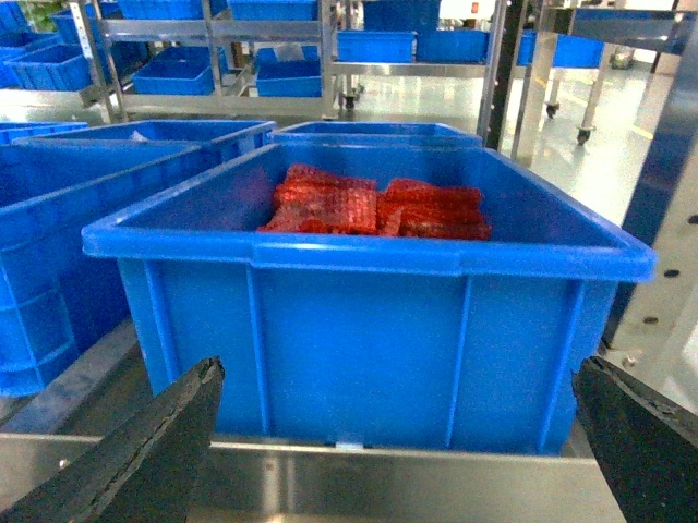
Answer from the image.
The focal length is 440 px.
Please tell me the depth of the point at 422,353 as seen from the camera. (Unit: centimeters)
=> Maybe 29 centimeters.
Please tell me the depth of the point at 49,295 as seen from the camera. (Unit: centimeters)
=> Maybe 37 centimeters.
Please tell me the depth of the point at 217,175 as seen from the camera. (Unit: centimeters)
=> Maybe 45 centimeters.
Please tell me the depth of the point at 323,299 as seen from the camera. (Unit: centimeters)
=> Maybe 27 centimeters.
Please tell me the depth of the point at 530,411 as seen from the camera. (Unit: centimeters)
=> Maybe 31 centimeters.
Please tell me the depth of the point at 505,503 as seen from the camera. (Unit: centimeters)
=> Maybe 29 centimeters.
